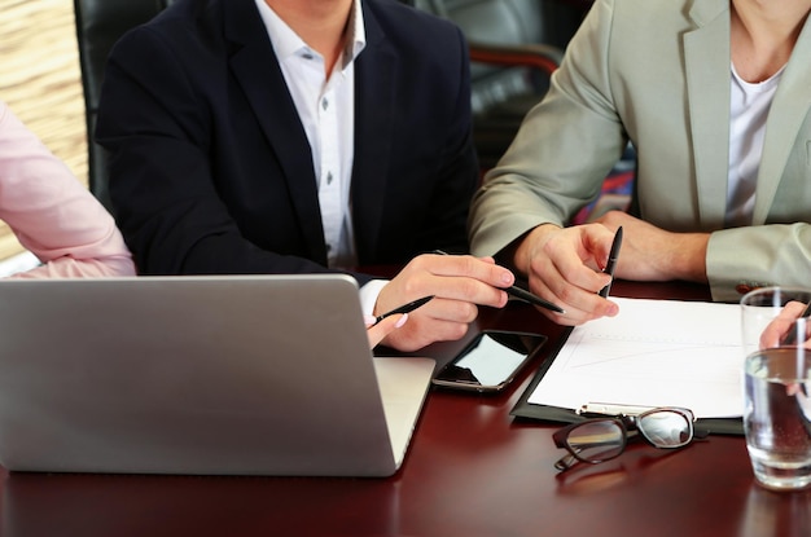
The range from the camera to point x=293, y=115 is 2.29 m.
From the clipboard at x=575, y=417 to the eyeglasses lens at x=597, y=440 it is 0.07 m.
Measured point to point, the black pen at x=525, y=295 and the eyeglasses at x=619, y=432 are 0.29 m apart.
The camera depth at the black pen at x=525, y=295 is 1.81 m.
The eyeglasses at x=619, y=432 appear at a camera distance of 1.55 m.
